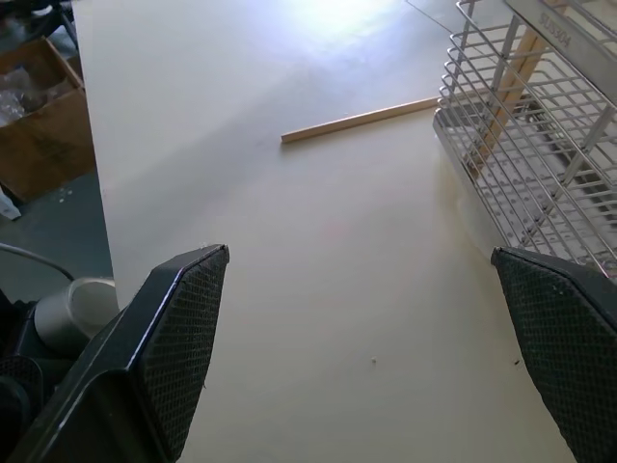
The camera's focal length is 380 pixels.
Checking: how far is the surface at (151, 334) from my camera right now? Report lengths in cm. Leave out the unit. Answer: 6
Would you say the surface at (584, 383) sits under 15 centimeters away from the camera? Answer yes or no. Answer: Yes.
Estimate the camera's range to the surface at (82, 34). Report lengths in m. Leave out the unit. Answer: 0.51
